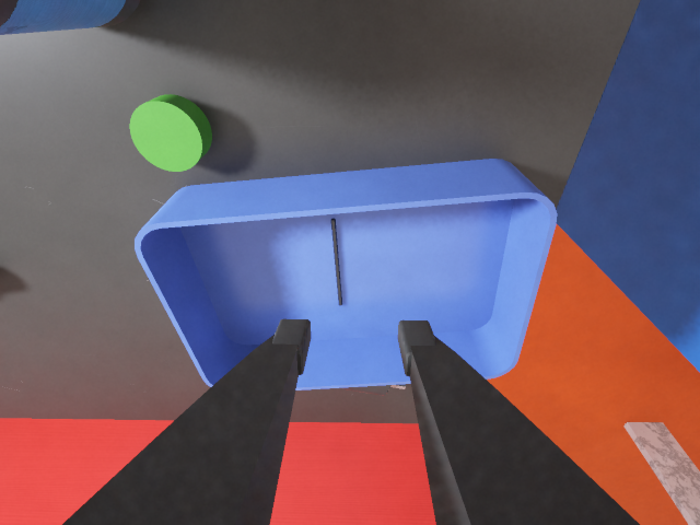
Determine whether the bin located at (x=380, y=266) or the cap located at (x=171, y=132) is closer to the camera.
The cap

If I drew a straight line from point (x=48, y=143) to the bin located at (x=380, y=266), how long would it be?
239 millimeters

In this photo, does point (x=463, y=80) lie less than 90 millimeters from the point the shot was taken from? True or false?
False

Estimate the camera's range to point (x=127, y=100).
216 millimeters

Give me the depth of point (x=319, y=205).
204 millimeters

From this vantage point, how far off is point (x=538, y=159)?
237 millimeters

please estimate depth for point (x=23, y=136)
228 millimeters

